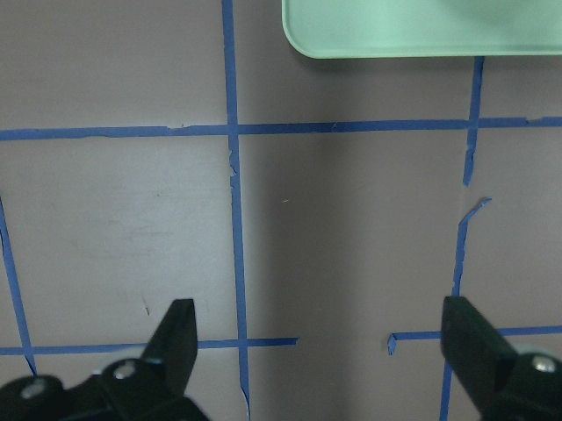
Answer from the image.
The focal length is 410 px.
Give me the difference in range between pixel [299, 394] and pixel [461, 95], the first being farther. 3.3 inches.
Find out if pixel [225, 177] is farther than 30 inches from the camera No.
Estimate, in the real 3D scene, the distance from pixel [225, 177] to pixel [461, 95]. 9.6 inches.
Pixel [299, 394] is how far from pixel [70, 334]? 10.4 inches.
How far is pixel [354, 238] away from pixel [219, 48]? 9.0 inches.
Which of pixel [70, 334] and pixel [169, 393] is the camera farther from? Pixel [70, 334].
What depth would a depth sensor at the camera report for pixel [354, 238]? 17.0 inches.
